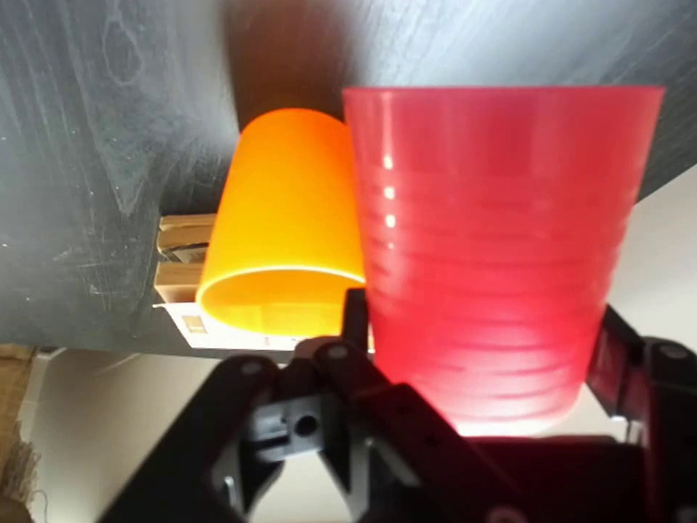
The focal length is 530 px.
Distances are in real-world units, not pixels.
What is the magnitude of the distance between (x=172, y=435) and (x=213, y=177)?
0.208m

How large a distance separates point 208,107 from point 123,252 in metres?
0.159

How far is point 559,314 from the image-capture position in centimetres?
12.3

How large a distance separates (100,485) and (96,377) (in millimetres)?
339

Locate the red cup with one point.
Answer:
(504,203)

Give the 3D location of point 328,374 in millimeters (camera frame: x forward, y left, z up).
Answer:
(114, 4, -24)

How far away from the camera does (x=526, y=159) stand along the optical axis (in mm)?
103

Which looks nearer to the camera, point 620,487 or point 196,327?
point 620,487

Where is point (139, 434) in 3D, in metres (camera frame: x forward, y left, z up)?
(1.336, 0.514, -0.426)

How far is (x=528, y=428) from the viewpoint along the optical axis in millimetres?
138

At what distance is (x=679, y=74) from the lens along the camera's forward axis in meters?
0.221

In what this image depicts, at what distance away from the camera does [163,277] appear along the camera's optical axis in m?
0.298

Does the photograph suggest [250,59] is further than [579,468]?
Yes

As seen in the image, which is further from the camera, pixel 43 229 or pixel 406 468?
pixel 43 229

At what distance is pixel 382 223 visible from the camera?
0.418 ft

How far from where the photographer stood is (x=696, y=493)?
0.072 meters

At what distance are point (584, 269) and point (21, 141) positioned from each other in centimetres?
25.6

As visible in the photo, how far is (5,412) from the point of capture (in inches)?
42.16
